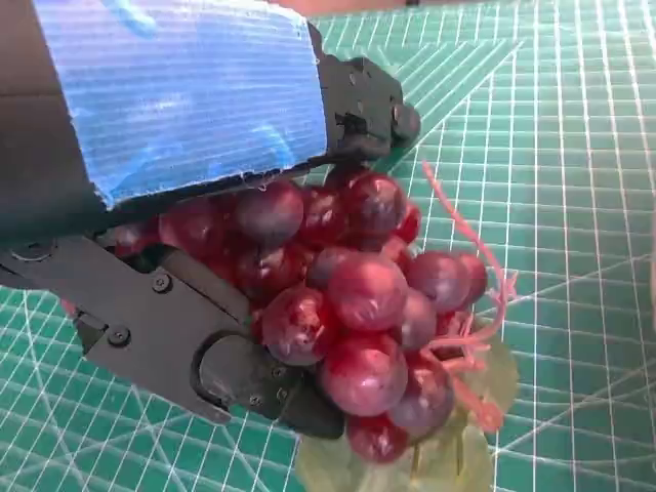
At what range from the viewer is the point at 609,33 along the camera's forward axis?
205 mm

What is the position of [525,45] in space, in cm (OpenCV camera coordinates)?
(10.7, -10.9, 21.3)

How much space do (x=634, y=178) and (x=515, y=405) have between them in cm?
10.3

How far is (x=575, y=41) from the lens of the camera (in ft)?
0.678

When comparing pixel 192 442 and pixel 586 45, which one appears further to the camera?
pixel 586 45

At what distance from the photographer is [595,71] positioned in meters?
0.191

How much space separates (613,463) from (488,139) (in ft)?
0.426

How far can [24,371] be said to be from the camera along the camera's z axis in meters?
0.164

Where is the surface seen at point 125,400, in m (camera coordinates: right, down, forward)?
(-0.074, 0.056, 0.147)

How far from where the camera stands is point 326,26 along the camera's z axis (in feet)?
0.885

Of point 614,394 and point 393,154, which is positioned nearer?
point 614,394

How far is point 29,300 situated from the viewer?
18.5 centimetres

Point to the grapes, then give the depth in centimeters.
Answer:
[359, 309], 8.4 centimeters

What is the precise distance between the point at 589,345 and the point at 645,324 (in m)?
0.018

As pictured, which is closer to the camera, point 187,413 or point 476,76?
point 187,413

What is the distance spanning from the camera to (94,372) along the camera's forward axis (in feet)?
0.512

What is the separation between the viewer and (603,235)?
142 mm

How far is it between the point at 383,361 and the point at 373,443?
0.025 m
